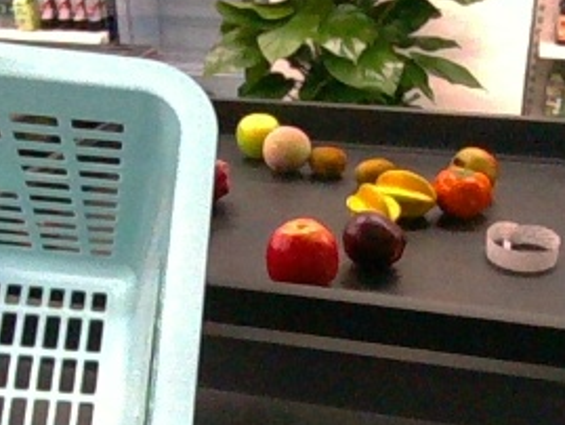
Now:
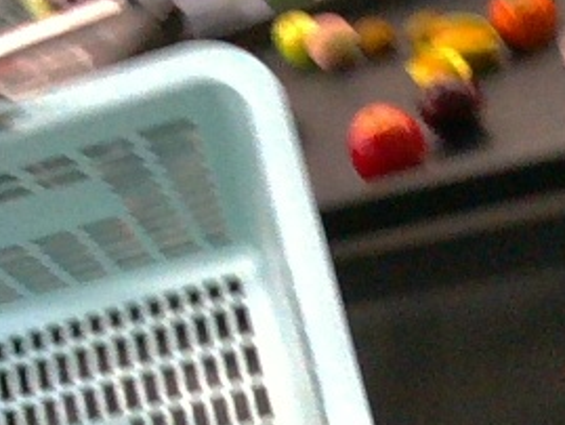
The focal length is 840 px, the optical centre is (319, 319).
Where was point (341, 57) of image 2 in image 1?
[288, 160]
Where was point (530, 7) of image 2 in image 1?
[471, 185]
